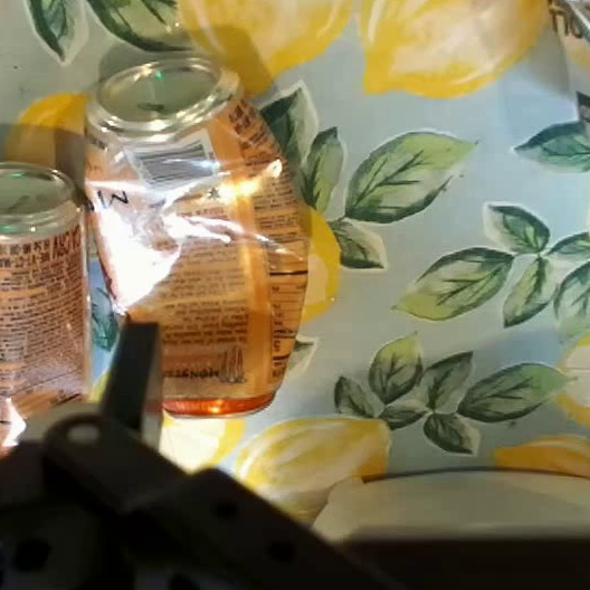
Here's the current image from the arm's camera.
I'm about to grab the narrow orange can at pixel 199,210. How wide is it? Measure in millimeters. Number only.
83
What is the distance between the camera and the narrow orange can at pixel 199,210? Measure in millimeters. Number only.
305
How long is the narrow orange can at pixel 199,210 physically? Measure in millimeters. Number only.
146
